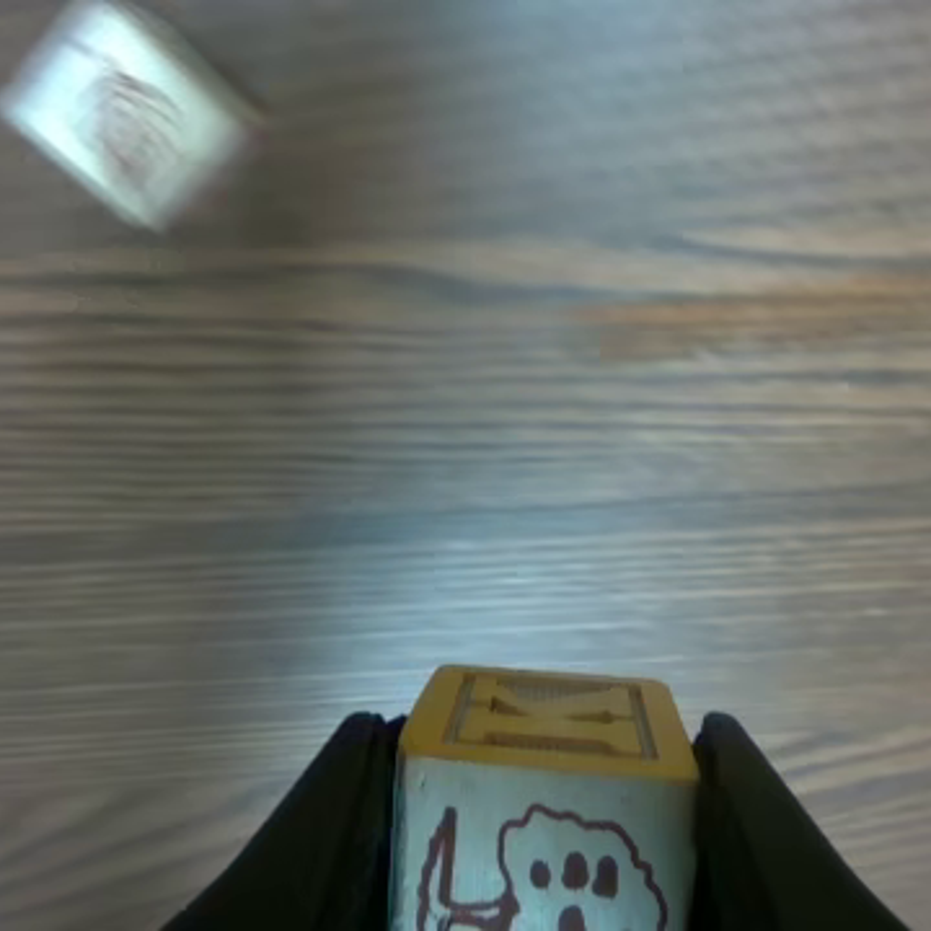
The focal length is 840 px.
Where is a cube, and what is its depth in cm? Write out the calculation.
Pixel: (549, 777)
Opposite edges: (396, 799), (694, 799)
Size in the image = 694 − 396 = 298 px
True size ≈ 2.8 cm
Depth = focal length × true size / size in the image = 840 × 2.8 / 298 = 7.9 cm
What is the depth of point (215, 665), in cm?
24.6
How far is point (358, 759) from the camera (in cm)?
8.1
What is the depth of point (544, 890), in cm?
7.7
